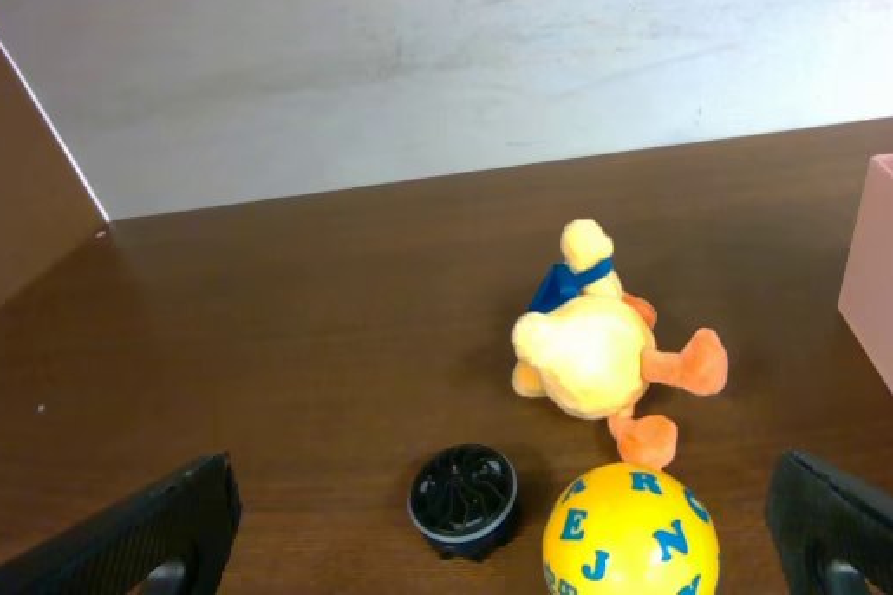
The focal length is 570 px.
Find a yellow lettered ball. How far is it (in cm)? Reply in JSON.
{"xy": [630, 535], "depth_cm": 20.6}
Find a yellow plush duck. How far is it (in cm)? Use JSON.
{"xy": [592, 361], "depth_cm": 28.5}
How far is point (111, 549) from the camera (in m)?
0.067
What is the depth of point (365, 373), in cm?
37.8
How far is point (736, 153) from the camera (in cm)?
56.2
